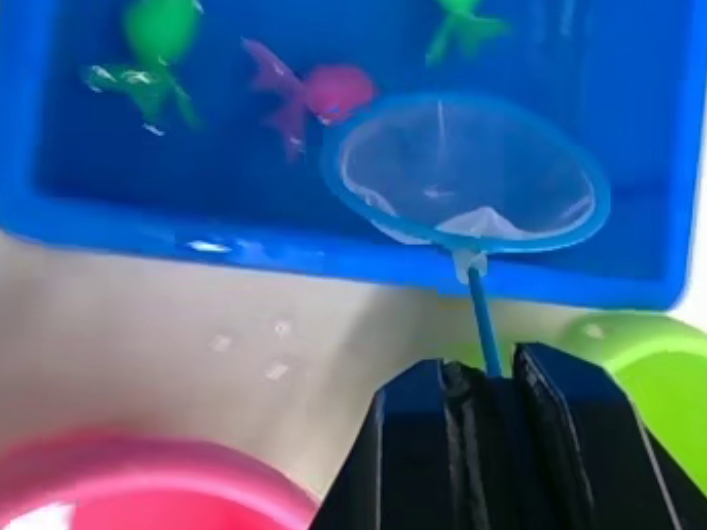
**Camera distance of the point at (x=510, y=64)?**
The point at (x=510, y=64) sits about 10.5 inches away.

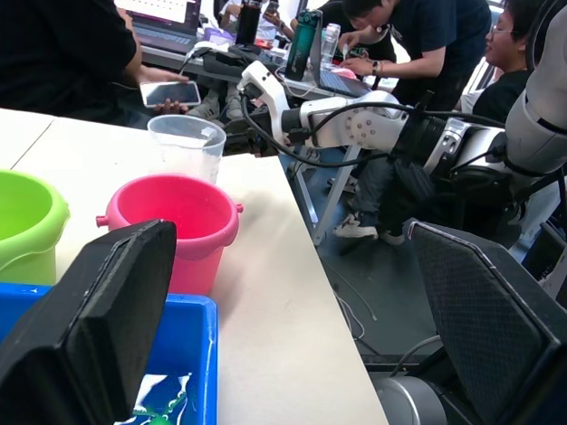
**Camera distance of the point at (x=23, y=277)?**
The point at (x=23, y=277) sits about 9.3 inches away.

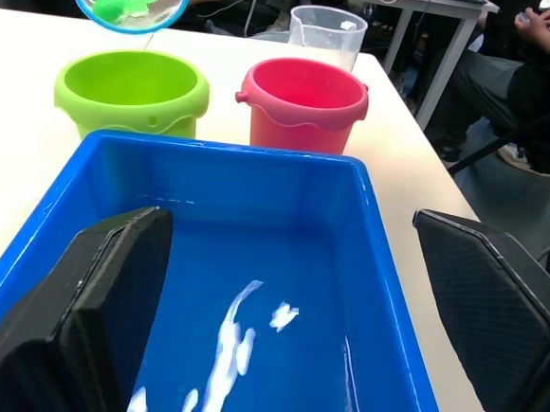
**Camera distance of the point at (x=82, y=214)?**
The point at (x=82, y=214) sits about 8.5 inches away.

